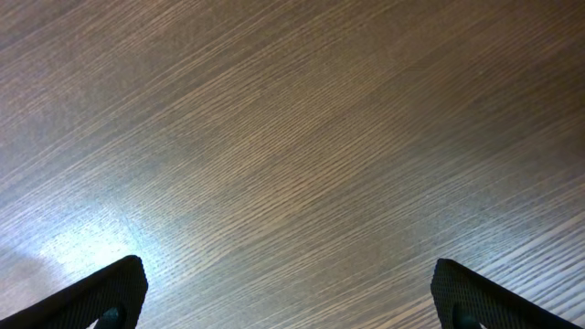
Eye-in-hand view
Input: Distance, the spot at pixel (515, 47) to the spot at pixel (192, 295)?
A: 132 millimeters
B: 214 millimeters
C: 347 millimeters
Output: C
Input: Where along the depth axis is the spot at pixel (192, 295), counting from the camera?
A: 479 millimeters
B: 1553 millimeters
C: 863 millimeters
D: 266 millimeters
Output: D
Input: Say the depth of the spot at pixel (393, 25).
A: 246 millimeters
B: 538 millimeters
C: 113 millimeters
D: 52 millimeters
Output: A
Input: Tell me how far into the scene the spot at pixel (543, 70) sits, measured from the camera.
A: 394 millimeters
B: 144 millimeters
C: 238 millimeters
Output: C
